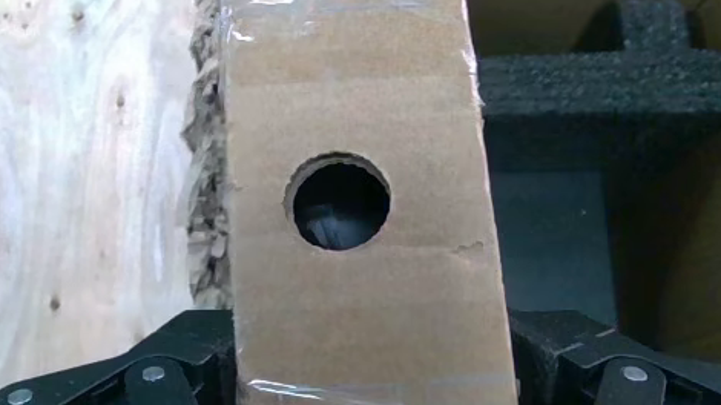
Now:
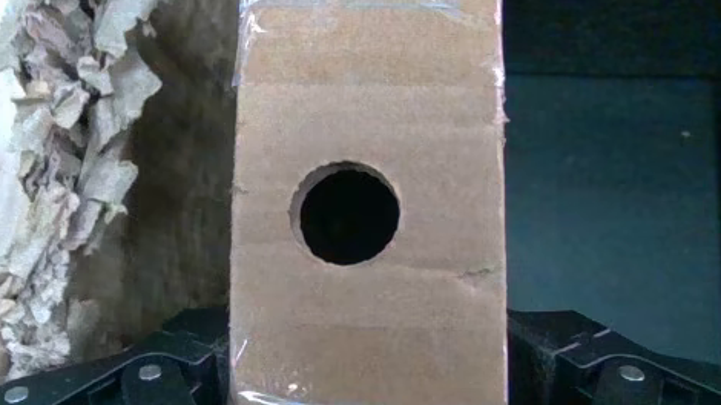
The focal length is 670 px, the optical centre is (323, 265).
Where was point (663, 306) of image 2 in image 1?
hidden
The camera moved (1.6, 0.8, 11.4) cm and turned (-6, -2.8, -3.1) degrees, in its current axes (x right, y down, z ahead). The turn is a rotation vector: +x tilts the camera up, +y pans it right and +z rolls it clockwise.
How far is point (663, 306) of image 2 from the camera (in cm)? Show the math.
Same point in image 1: hidden, so can't triangulate
Depth ≈ 31.2 cm
